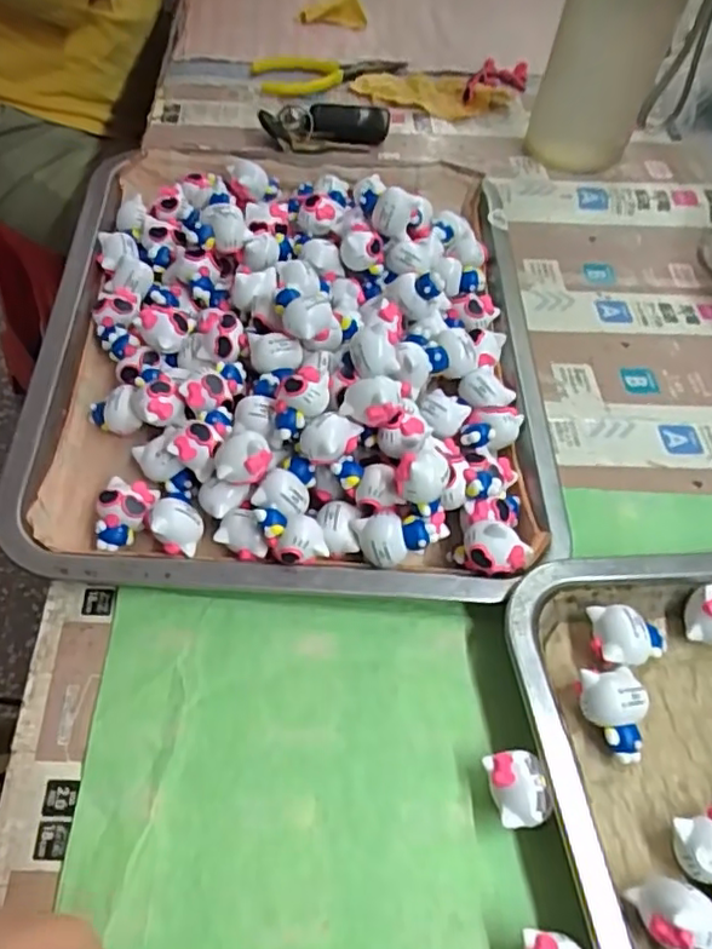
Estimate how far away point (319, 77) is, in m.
0.546
